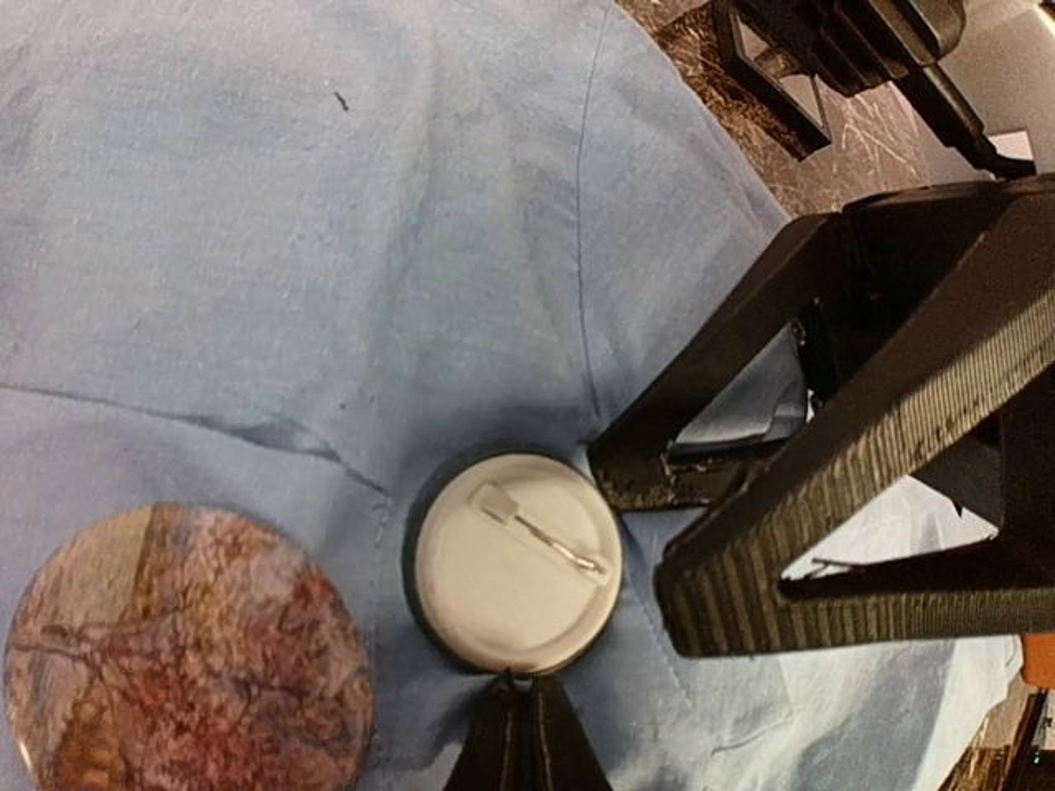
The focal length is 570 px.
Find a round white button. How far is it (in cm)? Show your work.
Pixel: (518, 551)
Edge pixels: (515, 455), (515, 671)
Span in the image = 671 - 455 = 216 px
Physical span: about 3.8 cm
Distance = focal length * physical span / span in the image = 570 * 3.8 / 216 = 10.0 cm
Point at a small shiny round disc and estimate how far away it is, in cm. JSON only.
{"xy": [185, 655], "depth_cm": 4.9}
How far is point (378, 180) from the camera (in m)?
0.085
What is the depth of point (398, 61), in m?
0.090
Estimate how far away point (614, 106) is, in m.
0.129
